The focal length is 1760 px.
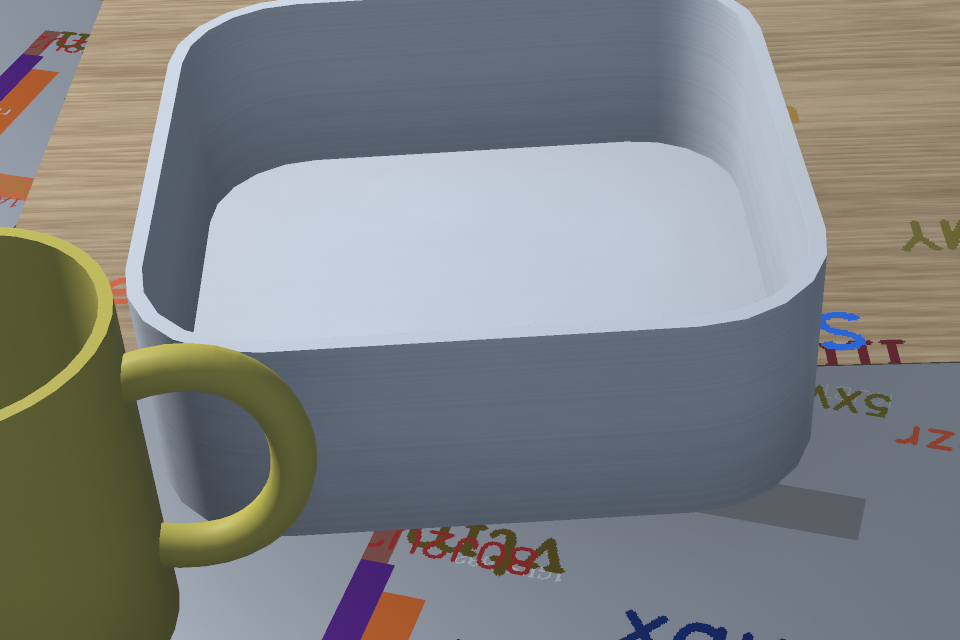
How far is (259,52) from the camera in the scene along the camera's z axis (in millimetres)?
519

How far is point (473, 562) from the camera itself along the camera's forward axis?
41.3 cm

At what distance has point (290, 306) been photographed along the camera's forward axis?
19.22 inches

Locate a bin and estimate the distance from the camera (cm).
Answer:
(480,226), 51.4 cm

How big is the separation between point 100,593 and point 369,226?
0.583 ft

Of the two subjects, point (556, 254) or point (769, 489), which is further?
point (556, 254)

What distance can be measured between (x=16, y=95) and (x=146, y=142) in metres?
0.06

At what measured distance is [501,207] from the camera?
521 millimetres

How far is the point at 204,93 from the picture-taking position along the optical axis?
0.51 m

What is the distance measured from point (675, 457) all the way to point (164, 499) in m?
0.13

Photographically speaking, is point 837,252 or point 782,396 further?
point 837,252

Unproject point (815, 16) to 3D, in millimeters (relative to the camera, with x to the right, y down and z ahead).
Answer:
(116, -105, 607)

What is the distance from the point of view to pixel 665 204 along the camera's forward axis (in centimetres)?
51.8

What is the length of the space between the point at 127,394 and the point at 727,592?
143 millimetres

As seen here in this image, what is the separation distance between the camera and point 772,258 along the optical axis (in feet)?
1.54

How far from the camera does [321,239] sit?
513 mm

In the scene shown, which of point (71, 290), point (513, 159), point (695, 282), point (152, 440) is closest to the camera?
point (71, 290)

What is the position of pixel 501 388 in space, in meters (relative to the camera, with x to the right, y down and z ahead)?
(0.005, 0.015, 0.396)
